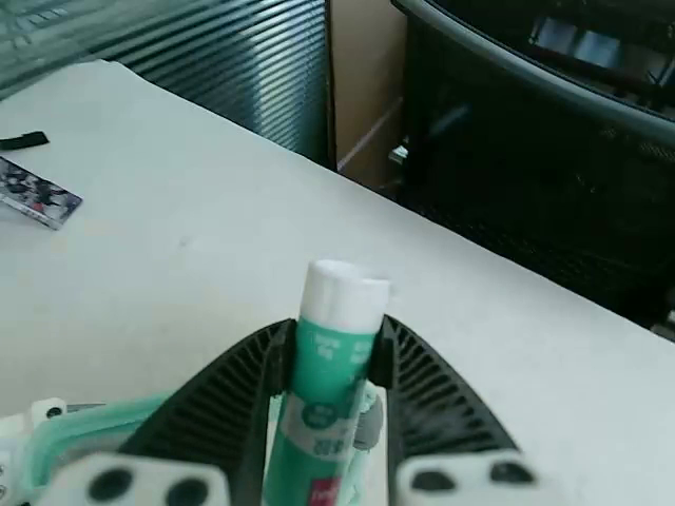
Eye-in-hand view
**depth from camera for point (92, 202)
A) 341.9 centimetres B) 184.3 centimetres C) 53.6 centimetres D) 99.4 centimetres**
C) 53.6 centimetres

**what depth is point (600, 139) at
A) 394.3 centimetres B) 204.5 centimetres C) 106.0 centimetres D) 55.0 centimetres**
D) 55.0 centimetres

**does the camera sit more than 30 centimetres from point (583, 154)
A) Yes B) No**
A) Yes

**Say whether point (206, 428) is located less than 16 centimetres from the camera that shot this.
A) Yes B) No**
A) Yes

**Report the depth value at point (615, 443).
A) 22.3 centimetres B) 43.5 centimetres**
B) 43.5 centimetres

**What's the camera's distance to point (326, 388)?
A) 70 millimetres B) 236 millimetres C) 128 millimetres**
C) 128 millimetres

